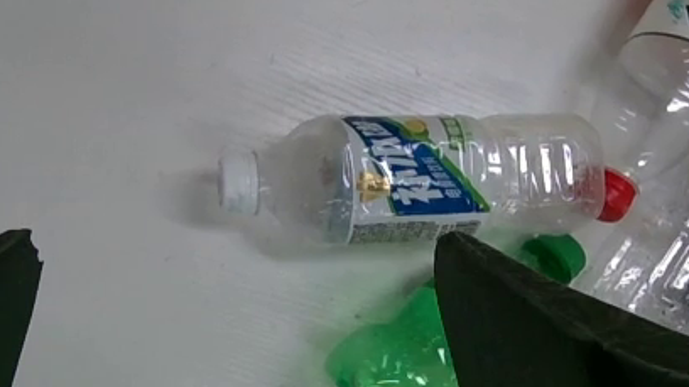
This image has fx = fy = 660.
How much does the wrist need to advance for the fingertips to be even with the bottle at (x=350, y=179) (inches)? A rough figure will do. 4in.
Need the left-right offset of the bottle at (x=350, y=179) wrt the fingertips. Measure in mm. Right 49mm.
